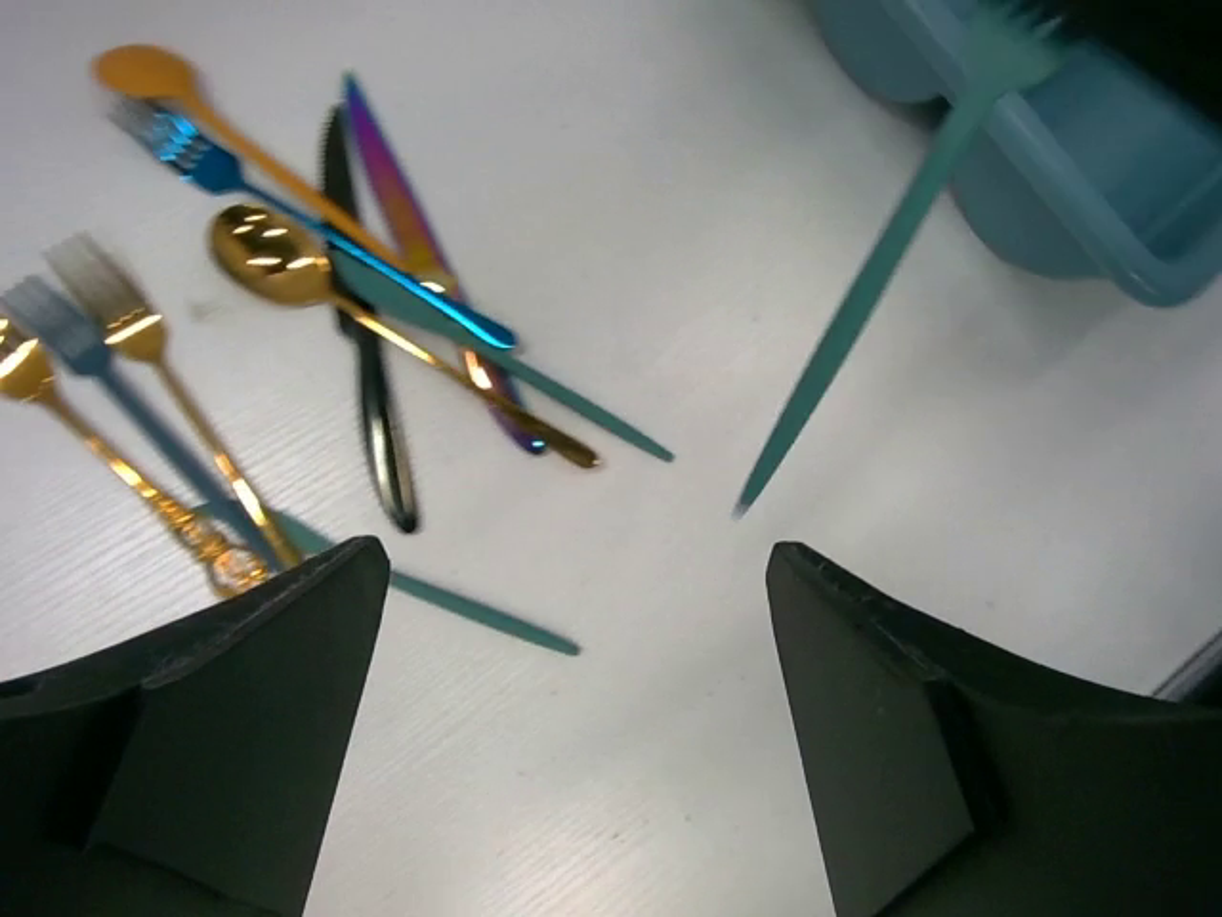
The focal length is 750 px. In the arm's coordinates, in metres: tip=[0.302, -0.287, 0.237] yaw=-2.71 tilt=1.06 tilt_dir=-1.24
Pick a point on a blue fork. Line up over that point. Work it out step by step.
Blue fork: pixel (163, 132)
Going straight down, the gripper lands at: (517, 581)
Error right in the picture ≈ -0.173 m
Error up in the picture ≈ 0.208 m
Picture right, in the arm's axes = (cos(yaw), sin(yaw)) = (cos(-2.71), sin(-2.71)) = (-0.908, -0.418)
Picture up, in the arm's axes = (-sin(yaw), cos(yaw)) = (0.418, -0.908)
Move = error right × picture right + error up × picture up = -0.173 × (-0.908, -0.418) + 0.208 × (0.418, -0.908) = (0.244, -0.117) m
Goal = tip + move = (0.302, -0.287) + (0.244, -0.117) = (0.546, -0.404) m
Length of the move = √(0.244² + (-0.117)²) = 0.271 m
Lined up to begin with (within 0.02 m)? 0.271 ≥ 0.02, so no
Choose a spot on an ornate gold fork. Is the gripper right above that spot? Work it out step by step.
Ornate gold fork: pixel (235, 568)
Going straight down, the gripper lands at: (517, 581)
Error right in the picture ≈ -0.129 m
Error up in the picture ≈ 0.004 m
Picture right, in the arm's axes = (cos(yaw), sin(yaw)) = (cos(-2.71), sin(-2.71)) = (-0.908, -0.418)
Picture up, in the arm's axes = (-sin(yaw), cos(yaw)) = (0.418, -0.908)
Move = error right × picture right + error up × picture up = -0.129 × (-0.908, -0.418) + 0.004 × (0.418, -0.908) = (0.119, 0.050) m
Goal = tip + move = (0.302, -0.287) + (0.119, 0.050) = (0.421, -0.237) m
Length of the move = √(0.119² + 0.050²) = 0.129 m
Lined up (within 0.02 m)? 0.129 ≥ 0.02, so no
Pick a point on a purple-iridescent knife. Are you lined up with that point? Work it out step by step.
Purple-iridescent knife: pixel (392, 190)
Going straight down, the gripper lands at: (517, 581)
Error right in the picture ≈ -0.067 m
Error up in the picture ≈ 0.190 m
Picture right, in the arm's axes = (cos(yaw), sin(yaw)) = (cos(-2.71), sin(-2.71)) = (-0.908, -0.418)
Picture up, in the arm's axes = (-sin(yaw), cos(yaw)) = (0.418, -0.908)
Move = error right × picture right + error up × picture up = -0.067 × (-0.908, -0.418) + 0.190 × (0.418, -0.908) = (0.140, -0.145) m
Goal = tip + move = (0.302, -0.287) + (0.140, -0.145) = (0.442, -0.432) m
Length of the move = √(0.140² + (-0.145)²) = 0.202 m
Lined up (within 0.02 m)? 0.202 ≥ 0.02, so no
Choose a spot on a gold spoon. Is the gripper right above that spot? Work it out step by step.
Gold spoon: pixel (260, 247)
Going straight down, the gripper lands at: (517, 581)
Error right in the picture ≈ -0.121 m
Error up in the picture ≈ 0.148 m
Picture right, in the arm's axes = (cos(yaw), sin(yaw)) = (cos(-2.71), sin(-2.71)) = (-0.908, -0.418)
Picture up, in the arm's axes = (-sin(yaw), cos(yaw)) = (0.418, -0.908)
Move = error right × picture right + error up × picture up = -0.121 × (-0.908, -0.418) + 0.148 × (0.418, -0.908) = (0.172, -0.084) m
Goal = tip + move = (0.302, -0.287) + (0.172, -0.084) = (0.474, -0.371) m
Length of the move = √(0.172² + (-0.084)²) = 0.191 m
Lined up (within 0.02 m)? 0.191 ≥ 0.02, so no
